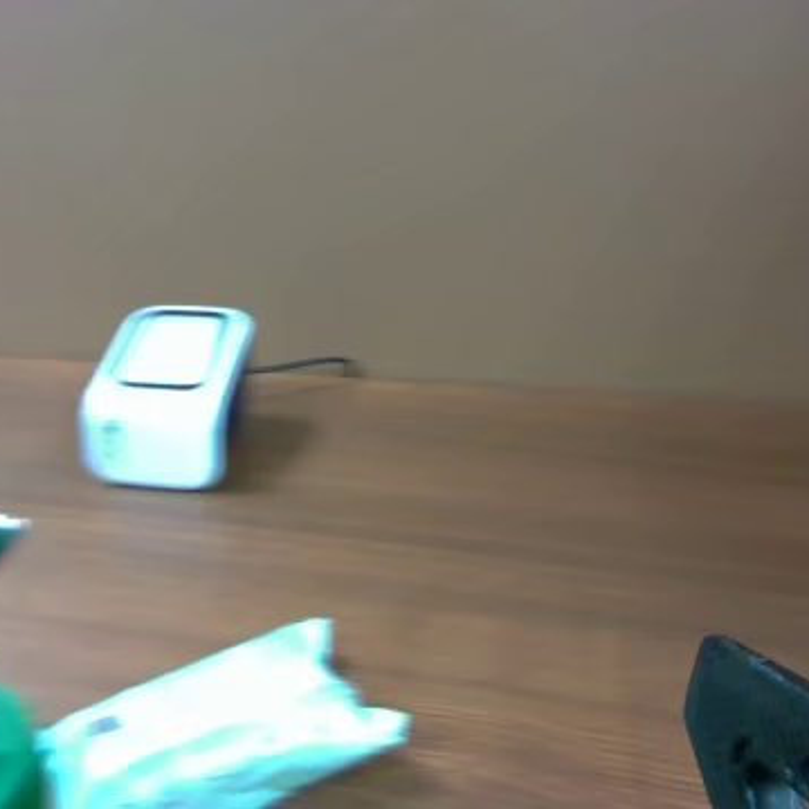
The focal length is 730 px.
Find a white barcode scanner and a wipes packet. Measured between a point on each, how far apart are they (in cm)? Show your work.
White barcode scanner: pixel (160, 394), depth: about 46.7 cm
Wipes packet: pixel (246, 726), depth: about 26.8 cm
Gap in the image plane: about 14.8 cm
Depth gap = 46.7 - 26.8 = 19.9 cm
Straight-line distance = sqrt(gap in the image plane^2 + depth gap^2) = sqrt(14.8^2 + 19.9^2) = 24.8 cm
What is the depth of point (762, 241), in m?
0.536
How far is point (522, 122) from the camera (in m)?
0.534
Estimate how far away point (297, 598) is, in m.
0.379
